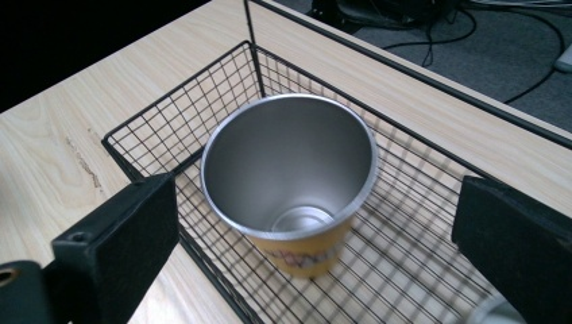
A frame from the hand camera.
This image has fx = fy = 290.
Can you tell how far the cup @ (290, 182) is from the camera?
Options: 22.0 centimeters | 6.5 centimeters | 40.4 centimeters | 12.0 centimeters
Answer:
22.0 centimeters
What's the depth to pixel (315, 104)?
Options: 16.6 centimeters | 33.8 centimeters
Answer:
16.6 centimeters
Tell me which of pixel (298, 174) and pixel (99, 157) is more distant from the lens.
Options: pixel (298, 174) | pixel (99, 157)
Answer:
pixel (99, 157)
